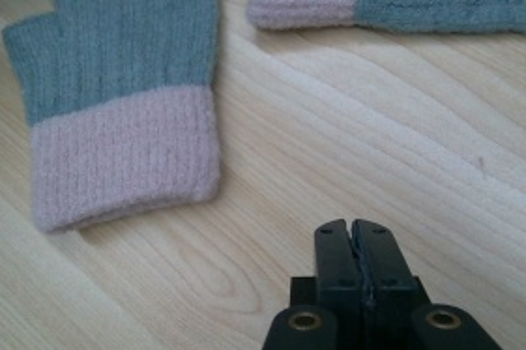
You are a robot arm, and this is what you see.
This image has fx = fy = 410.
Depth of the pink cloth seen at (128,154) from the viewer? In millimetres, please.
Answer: ~171 mm.
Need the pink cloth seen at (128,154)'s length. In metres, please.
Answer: ~0.079 m.
